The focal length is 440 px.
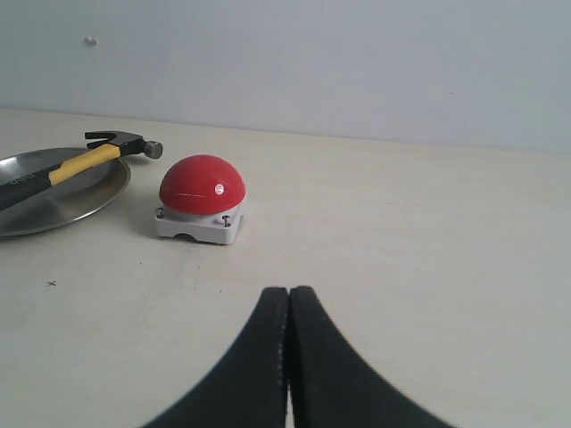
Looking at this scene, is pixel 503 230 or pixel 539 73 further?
pixel 539 73

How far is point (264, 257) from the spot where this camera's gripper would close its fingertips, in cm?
32.8

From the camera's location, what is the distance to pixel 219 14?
0.648 meters

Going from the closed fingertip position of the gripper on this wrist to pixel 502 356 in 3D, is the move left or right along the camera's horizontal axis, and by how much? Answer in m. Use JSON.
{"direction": "right", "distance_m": 0.170}

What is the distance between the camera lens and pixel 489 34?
596 mm

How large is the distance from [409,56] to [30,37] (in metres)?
0.602

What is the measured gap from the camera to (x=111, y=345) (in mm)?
352

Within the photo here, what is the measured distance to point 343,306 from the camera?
39.0cm

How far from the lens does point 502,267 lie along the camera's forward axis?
438 millimetres

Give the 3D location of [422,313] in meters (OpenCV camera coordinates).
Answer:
(0.120, 0.100, 0.385)

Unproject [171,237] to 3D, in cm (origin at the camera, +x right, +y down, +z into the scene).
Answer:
(-12.1, 4.2, 47.3)

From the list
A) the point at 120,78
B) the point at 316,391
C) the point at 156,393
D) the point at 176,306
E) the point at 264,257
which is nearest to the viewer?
the point at 316,391

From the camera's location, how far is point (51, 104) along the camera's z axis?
78.8 centimetres

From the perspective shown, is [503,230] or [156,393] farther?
[503,230]

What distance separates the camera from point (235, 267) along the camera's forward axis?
17.05 inches

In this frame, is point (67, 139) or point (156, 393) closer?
point (156, 393)

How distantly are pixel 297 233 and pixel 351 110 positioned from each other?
0.283m

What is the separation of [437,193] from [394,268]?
171mm

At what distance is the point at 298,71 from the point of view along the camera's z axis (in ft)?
2.196

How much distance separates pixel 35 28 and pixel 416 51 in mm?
598

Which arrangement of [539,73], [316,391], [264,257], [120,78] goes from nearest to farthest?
[316,391]
[264,257]
[539,73]
[120,78]

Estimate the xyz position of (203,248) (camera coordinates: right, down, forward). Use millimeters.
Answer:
(-84, 52, 459)

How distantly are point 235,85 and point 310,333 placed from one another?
65.0cm

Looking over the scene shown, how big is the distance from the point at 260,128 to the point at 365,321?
43.3 centimetres

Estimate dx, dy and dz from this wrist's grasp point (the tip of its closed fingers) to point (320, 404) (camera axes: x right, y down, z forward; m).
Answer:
(0.004, -0.003, -0.054)

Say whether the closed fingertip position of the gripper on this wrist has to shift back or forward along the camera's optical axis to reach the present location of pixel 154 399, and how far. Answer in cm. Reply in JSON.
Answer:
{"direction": "forward", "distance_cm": 19.3}

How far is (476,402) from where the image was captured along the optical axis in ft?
1.029
